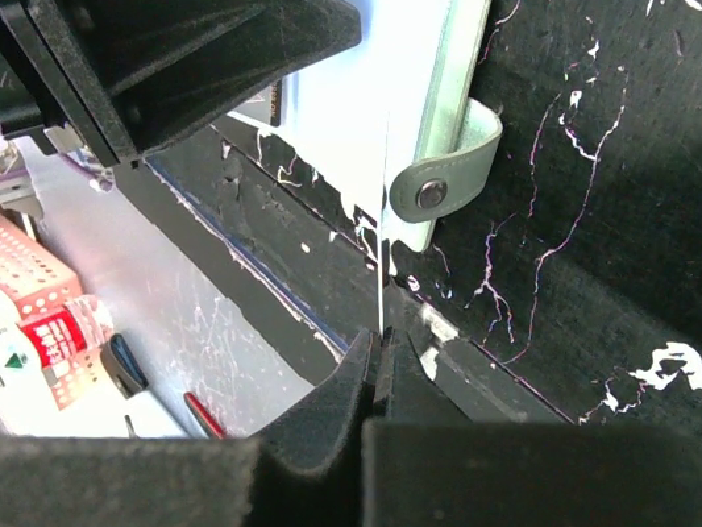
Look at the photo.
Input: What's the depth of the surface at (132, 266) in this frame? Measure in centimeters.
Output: 55.8 centimeters
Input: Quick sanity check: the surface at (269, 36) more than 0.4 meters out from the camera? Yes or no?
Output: No
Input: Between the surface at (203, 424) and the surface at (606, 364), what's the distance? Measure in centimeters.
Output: 48.3 centimeters
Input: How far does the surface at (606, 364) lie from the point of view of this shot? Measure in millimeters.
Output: 174 millimeters
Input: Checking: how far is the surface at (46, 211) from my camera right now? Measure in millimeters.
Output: 763 millimeters
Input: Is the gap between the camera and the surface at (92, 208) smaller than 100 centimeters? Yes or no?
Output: Yes
